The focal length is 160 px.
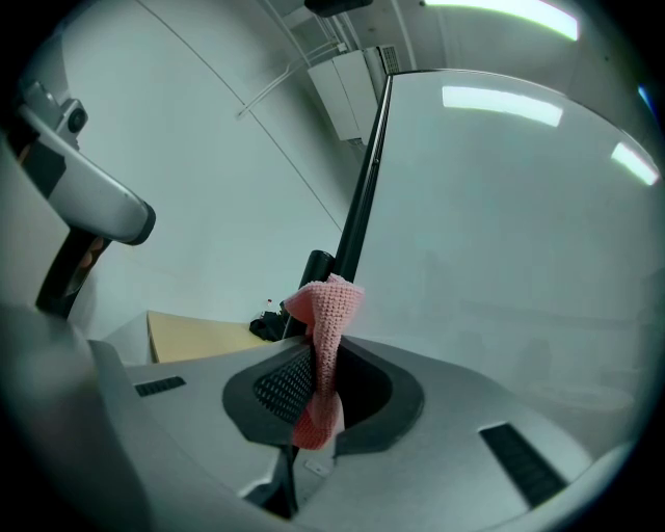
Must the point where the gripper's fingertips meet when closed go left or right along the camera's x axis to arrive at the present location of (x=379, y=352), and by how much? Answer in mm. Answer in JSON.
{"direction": "right", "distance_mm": 34}

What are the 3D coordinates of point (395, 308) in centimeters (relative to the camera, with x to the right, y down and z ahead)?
(4.4, 3.1, 9.7)

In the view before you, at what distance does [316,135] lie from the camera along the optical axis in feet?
4.898

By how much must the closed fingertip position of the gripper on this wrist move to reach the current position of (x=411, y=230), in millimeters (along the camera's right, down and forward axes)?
(69, -77, 3)

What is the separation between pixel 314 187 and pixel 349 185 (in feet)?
3.290

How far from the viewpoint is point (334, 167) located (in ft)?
6.267

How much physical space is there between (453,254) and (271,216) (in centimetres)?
128.1

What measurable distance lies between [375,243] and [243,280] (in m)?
1.140

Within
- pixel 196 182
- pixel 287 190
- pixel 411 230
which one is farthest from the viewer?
pixel 287 190

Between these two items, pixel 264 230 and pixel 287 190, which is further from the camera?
pixel 287 190

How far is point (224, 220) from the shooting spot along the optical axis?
34.11 inches

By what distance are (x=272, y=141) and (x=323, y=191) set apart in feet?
2.766

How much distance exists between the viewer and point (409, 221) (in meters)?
0.112

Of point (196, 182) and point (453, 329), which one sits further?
point (196, 182)

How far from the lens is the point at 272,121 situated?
98.7 cm

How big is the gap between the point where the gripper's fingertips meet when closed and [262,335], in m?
1.015

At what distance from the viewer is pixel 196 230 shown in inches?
28.44

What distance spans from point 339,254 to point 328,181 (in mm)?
1983

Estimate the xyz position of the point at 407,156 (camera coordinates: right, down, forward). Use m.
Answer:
(0.081, -0.109, 0.134)

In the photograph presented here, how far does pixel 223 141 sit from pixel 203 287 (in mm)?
914

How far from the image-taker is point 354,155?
228.9 cm

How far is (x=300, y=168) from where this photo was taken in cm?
138.6

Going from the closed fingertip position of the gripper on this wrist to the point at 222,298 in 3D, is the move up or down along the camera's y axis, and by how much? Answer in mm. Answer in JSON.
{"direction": "down", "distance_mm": 196}

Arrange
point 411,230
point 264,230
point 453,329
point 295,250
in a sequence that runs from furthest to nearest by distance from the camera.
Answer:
point 295,250
point 264,230
point 411,230
point 453,329

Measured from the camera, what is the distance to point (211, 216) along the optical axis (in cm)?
78.4

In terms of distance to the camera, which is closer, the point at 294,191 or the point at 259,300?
the point at 259,300

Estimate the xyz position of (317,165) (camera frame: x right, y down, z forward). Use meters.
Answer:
(-0.136, -1.080, 1.607)
